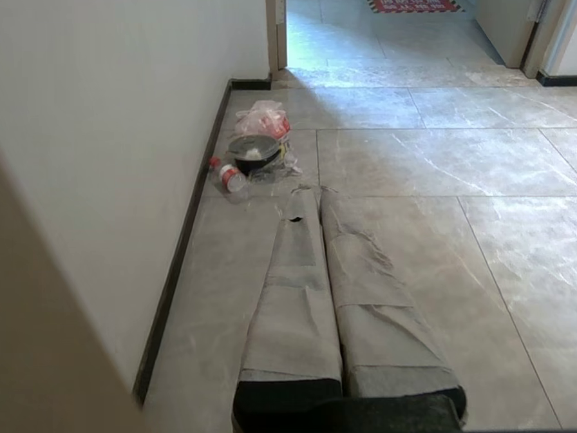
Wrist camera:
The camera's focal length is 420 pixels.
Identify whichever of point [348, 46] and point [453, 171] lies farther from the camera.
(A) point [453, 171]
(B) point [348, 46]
B
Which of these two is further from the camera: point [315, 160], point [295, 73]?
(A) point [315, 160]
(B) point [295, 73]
B
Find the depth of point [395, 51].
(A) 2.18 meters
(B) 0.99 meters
A
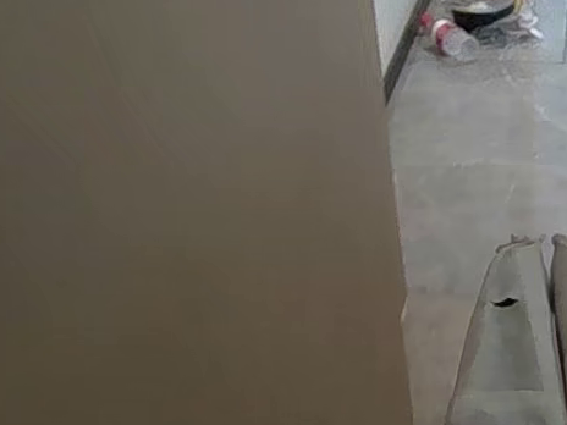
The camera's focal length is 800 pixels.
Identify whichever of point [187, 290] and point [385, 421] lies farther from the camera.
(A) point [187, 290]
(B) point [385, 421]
B
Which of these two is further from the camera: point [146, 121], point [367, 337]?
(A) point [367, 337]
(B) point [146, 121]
A
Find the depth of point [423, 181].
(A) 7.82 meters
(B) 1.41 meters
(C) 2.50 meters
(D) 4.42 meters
B
